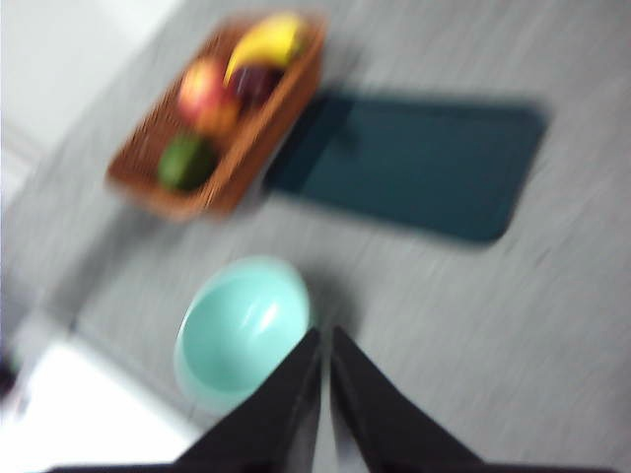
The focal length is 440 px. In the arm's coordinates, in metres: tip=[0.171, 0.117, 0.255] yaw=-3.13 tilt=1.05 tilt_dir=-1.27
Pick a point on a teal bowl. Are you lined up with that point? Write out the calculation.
Teal bowl: pixel (246, 317)
Where the gripper would land if lowered straight down: (473, 463)
Offset right in the picture ≈ -0.180 m
Offset up in the picture ≈ 0.127 m
Picture right, in the arm's axes = (cos(yaw), sin(yaw)) = (cos(-3.13), sin(-3.13)) = (-1.000, -0.012)
Picture up, in the arm's axes = (-sin(yaw), cos(yaw)) = (0.012, -1.000)
Move = offset right * picture right + offset up * picture up = -0.180 * (-1.000, -0.012) + 0.127 * (0.012, -1.000) = (0.182, -0.125) m
Goal = tip + move = (0.171, 0.117) + (0.182, -0.125) = (0.353, -0.008) m
Length of the move = sqrt(0.182^2 + (-0.125)^2) = 0.221 m
Lined up (within 0.02 m)? 0.221 >= 0.02, so no
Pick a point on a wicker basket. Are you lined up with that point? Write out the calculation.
Wicker basket: pixel (246, 150)
Where the gripper would land if lowered straight down: (473, 463)
Offset right in the picture ≈ -0.166 m
Offset up in the picture ≈ 0.292 m
Picture right, in the arm's axes = (cos(yaw), sin(yaw)) = (cos(-3.13), sin(-3.13)) = (-1.000, -0.012)
Picture up, in the arm's axes = (-sin(yaw), cos(yaw)) = (0.012, -1.000)
Move = offset right * picture right + offset up * picture up = -0.166 * (-1.000, -0.012) + 0.292 * (0.012, -1.000) = (0.170, -0.290) m
Goal = tip + move = (0.171, 0.117) + (0.170, -0.290) = (0.341, -0.173) m
Length of the move = sqrt(0.170^2 + (-0.290)^2) = 0.336 m
Lined up (within 0.02 m)? 0.336 >= 0.02, so no
